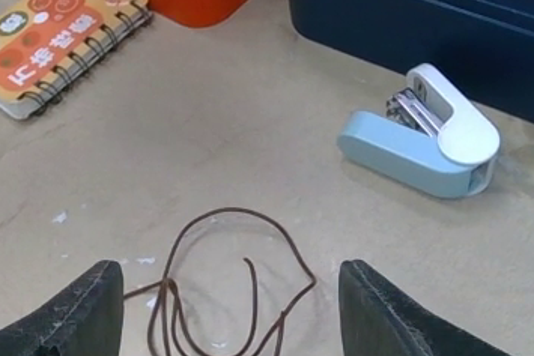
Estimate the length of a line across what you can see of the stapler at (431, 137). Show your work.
True size ≈ 4.7 cm
Endpoints: (393, 178), (466, 101)
Size in pixels = √((466 - 393)² + (178 - 101)²) = 106 px
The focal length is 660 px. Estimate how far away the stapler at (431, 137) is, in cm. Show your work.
Depth = focal length × true size / size in pixels = 660 × 4.7 / 106 = 29.3 cm
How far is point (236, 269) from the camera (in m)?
0.30
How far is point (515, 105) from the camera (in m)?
0.31
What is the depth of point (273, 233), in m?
0.30
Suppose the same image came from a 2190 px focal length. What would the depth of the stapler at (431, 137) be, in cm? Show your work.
Depth = focal length × true size / size in pixels = 2190 × 4.7 / 106 = 97.1 cm
